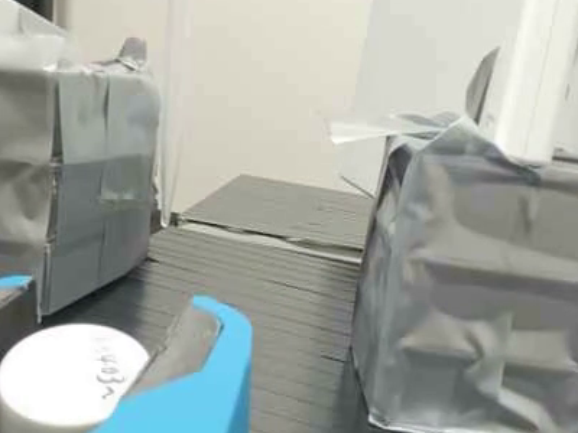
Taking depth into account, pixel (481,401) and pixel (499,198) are 8 centimeters apart.
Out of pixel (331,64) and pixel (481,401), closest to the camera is pixel (481,401).
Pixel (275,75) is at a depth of 106 centimeters.
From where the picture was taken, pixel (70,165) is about 28 centimeters away.
